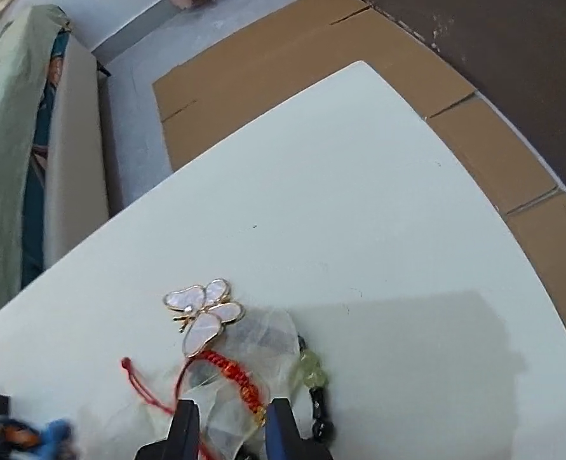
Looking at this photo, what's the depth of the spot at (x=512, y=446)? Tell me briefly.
Approximately 0.098 metres.
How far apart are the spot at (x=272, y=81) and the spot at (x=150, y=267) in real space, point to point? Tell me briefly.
It's about 0.832 metres.
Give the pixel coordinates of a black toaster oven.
I don't see a black toaster oven.
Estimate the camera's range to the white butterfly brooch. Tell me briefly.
The camera is 0.159 metres from the white butterfly brooch.
